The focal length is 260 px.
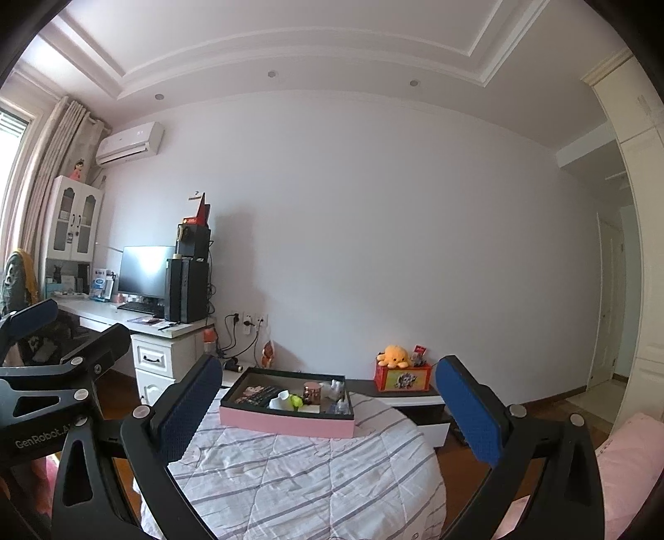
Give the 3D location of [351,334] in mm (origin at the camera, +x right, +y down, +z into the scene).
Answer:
(158, 317, 1611)

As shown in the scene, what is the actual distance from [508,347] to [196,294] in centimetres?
227.1

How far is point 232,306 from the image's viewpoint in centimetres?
161.1

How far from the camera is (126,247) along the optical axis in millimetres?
1468

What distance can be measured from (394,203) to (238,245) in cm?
108.3

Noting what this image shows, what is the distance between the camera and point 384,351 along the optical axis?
4.849ft

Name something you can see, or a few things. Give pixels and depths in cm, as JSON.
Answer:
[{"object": "dark remote-like slab", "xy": [259, 394], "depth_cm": 55.3}, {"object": "orange plush", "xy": [393, 356], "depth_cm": 141.8}, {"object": "pink box", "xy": [286, 424], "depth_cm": 45.4}, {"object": "red box", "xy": [401, 380], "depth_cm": 139.9}, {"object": "copper-coloured cup", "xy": [312, 390], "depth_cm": 58.8}]

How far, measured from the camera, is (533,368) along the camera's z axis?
1612mm

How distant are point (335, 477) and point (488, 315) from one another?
175.2 cm

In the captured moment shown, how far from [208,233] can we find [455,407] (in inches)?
65.86

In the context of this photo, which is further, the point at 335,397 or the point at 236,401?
the point at 335,397

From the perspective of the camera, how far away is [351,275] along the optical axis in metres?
1.62

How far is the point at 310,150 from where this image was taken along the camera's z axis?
1648mm

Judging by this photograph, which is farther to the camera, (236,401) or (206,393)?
(236,401)

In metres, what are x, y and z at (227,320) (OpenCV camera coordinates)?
(-0.657, 0.236, 1.600)

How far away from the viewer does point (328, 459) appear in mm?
380

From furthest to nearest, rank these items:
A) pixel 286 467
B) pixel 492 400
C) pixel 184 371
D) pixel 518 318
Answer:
pixel 518 318 > pixel 184 371 > pixel 286 467 > pixel 492 400

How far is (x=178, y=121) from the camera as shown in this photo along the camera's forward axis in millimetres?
1660
